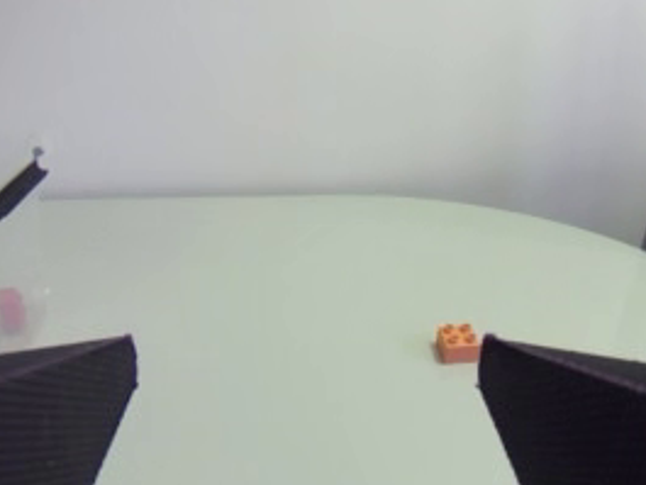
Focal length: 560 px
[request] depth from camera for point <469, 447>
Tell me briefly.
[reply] Along the camera's viewing axis, point <469, 447> is 381 mm out.
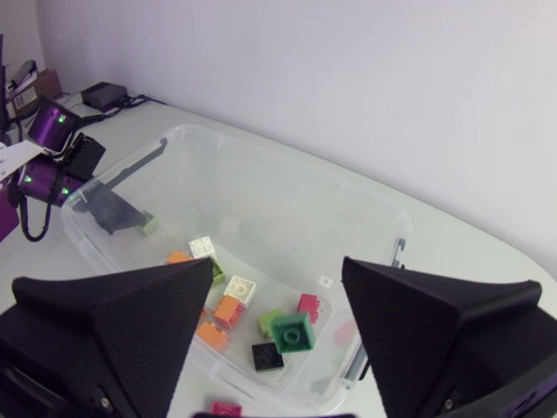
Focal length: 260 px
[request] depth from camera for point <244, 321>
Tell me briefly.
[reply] Along the camera's viewing axis, point <244, 321> is 309 mm out.
